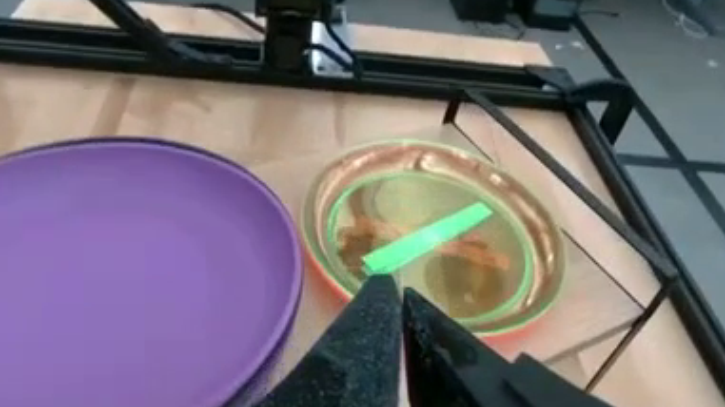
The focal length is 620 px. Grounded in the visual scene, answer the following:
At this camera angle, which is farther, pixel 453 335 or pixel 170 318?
pixel 170 318

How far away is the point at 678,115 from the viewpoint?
2.704 m

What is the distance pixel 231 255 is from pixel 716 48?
3675 mm

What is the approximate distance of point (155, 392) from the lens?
0.261m

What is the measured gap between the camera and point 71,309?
288mm

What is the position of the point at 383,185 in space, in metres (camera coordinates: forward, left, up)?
(0.396, -0.013, 0.012)

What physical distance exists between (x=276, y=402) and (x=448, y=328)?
0.029m

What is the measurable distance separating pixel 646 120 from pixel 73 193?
2.664 meters

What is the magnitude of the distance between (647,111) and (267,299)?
2748mm

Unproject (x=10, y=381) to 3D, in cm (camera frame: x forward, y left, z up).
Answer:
(25.4, 15.0, -7.6)

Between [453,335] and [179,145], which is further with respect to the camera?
[179,145]

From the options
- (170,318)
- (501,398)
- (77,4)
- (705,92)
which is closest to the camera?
(501,398)

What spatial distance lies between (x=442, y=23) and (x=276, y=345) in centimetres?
284.1

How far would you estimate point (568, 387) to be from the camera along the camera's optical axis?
2.63 inches

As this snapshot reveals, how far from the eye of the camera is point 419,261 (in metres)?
0.359

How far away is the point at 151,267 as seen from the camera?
0.312 metres

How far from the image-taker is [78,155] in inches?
12.74

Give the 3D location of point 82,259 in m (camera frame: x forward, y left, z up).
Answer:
(0.310, 0.145, -0.029)

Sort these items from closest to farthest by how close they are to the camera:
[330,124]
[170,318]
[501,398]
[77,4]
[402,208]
[501,398] < [170,318] < [402,208] < [330,124] < [77,4]

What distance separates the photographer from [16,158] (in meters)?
0.308

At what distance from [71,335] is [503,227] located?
0.253 meters

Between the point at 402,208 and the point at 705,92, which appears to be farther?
the point at 705,92

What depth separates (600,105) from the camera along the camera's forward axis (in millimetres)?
829
